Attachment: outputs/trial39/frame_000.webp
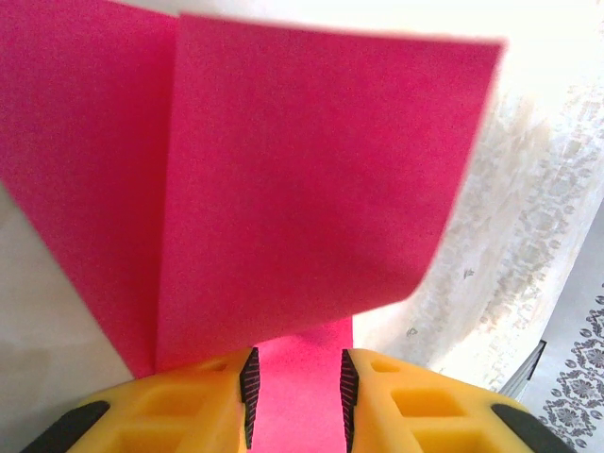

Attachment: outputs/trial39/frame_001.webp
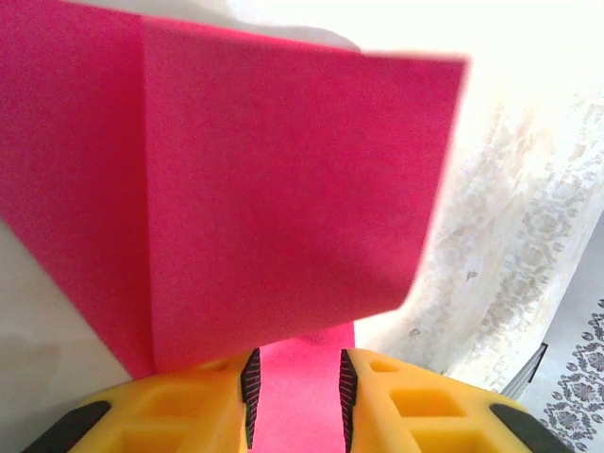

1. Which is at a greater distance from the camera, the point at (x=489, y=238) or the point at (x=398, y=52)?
point at (x=489, y=238)
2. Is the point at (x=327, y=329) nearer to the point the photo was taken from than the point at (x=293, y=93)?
no
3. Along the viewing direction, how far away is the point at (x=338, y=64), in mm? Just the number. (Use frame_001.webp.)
77
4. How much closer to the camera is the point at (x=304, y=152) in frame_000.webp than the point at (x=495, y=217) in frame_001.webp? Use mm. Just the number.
108
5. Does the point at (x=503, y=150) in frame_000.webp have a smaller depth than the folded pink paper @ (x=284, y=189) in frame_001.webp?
no
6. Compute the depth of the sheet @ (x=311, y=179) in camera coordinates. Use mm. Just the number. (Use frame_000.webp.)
85
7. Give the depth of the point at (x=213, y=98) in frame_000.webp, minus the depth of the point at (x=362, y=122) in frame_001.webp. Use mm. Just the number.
-25
